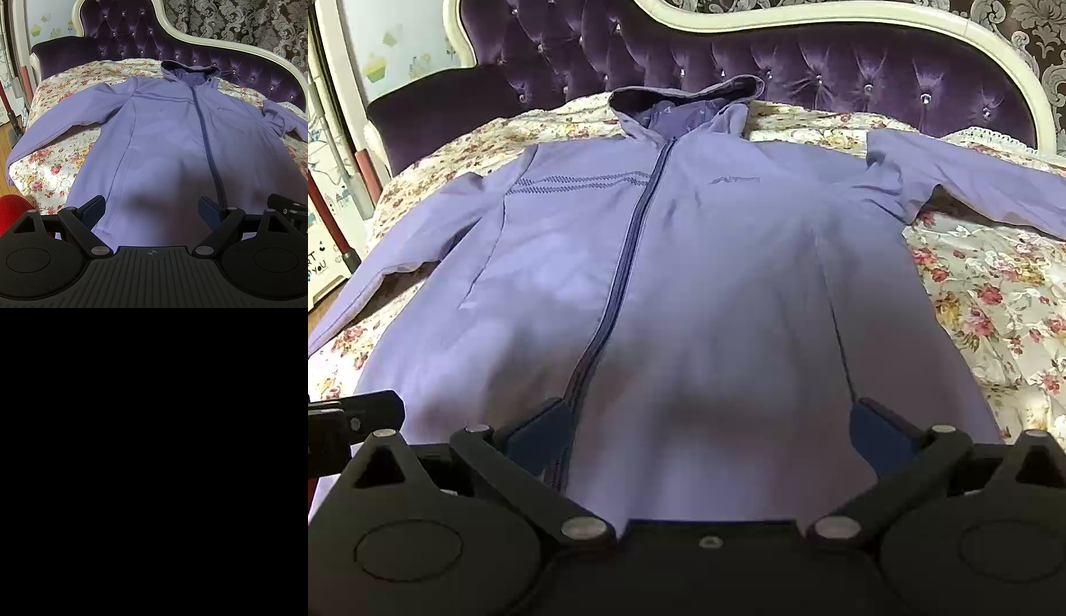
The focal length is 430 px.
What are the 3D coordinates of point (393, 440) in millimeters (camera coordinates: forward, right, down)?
(74, -64, 28)

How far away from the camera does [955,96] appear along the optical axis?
506 millimetres

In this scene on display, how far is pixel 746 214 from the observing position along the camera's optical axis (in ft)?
1.221

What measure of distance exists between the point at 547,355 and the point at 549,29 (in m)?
0.880

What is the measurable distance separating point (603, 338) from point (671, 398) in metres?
0.075

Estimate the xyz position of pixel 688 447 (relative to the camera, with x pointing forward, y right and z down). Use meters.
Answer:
(0.204, 0.000, 0.068)

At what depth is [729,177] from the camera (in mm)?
432

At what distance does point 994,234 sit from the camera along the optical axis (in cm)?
33.7

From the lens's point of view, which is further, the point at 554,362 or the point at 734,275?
the point at 734,275

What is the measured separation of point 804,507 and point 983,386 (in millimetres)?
147

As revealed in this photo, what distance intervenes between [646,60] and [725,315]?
754 mm

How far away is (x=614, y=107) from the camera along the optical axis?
586 mm

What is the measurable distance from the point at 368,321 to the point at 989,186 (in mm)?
660

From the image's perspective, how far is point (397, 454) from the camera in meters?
0.069

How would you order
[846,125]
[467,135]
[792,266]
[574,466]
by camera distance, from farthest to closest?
[467,135]
[846,125]
[792,266]
[574,466]

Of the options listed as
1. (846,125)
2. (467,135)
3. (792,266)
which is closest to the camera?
(792,266)

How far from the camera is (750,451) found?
200 millimetres

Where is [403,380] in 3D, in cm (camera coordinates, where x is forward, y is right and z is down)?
(27.7, -22.0, 5.6)

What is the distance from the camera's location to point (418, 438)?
0.230 m

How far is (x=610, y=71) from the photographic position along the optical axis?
0.837 metres

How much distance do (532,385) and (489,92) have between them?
2.862 ft

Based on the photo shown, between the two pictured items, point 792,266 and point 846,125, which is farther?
point 846,125

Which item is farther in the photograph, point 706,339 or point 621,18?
point 621,18
